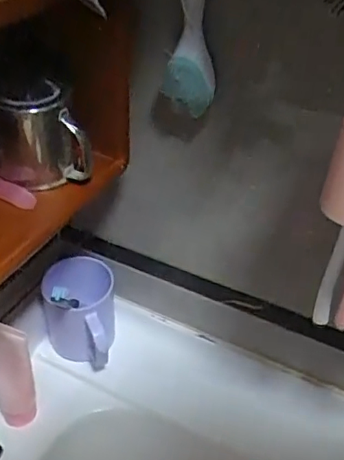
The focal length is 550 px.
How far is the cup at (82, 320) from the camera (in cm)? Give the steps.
Edge pixels: (92, 257), (94, 370)
True size ≈ 13.6 cm
Size in the image = √((94 - 92)² + (370 - 257)²) = 113 px
Depth = focal length × true size / size in the image = 550 × 13.6 / 113 = 66.2 cm
